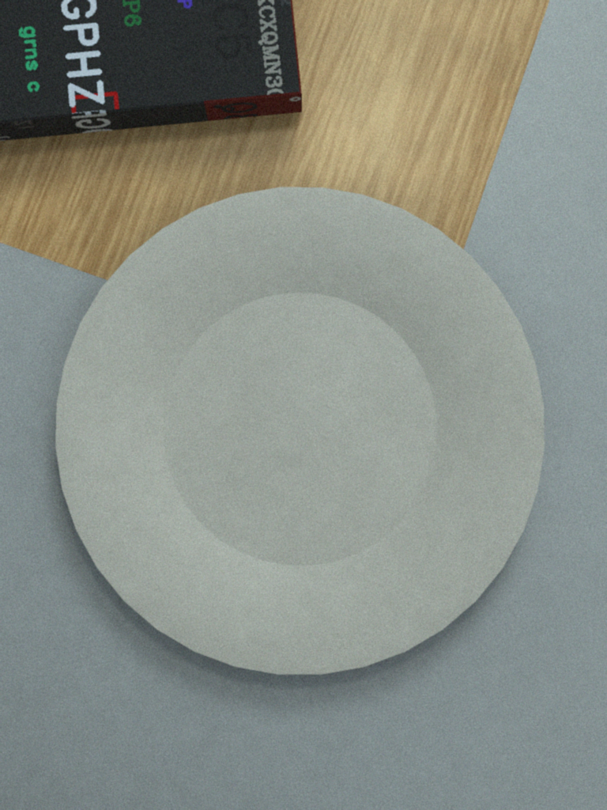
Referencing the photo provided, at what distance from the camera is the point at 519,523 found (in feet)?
1.573

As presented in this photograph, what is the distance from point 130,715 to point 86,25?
297 millimetres

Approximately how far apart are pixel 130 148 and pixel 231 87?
0.055 meters

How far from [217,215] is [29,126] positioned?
3.57 inches

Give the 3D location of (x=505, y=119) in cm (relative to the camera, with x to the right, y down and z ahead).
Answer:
(9.1, -12.8, 51.1)

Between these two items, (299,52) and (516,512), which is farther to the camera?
(299,52)

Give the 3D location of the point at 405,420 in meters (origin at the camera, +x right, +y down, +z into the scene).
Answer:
(0.044, 0.007, 0.494)

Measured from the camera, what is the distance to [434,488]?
489 mm

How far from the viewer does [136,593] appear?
0.477m

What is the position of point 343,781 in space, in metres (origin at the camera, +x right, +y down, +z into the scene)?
(0.017, 0.160, 0.483)

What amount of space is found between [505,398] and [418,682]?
0.417 feet

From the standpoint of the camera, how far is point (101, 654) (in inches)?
19.22

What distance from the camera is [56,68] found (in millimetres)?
488

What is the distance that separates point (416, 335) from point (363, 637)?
0.430 ft

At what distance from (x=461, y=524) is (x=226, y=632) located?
4.30 inches

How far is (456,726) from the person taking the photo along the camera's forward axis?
0.486 meters

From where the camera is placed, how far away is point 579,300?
0.504 m

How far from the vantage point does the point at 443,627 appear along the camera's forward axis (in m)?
0.475

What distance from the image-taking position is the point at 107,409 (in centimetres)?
48.7
